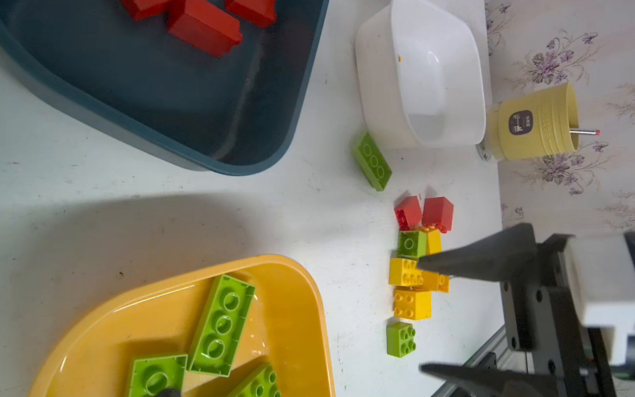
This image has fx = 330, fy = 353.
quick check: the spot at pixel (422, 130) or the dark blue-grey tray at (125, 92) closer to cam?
the dark blue-grey tray at (125, 92)
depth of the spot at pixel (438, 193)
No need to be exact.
approximately 51 centimetres
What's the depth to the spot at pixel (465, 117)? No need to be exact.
approximately 52 centimetres
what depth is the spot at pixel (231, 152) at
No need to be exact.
approximately 27 centimetres
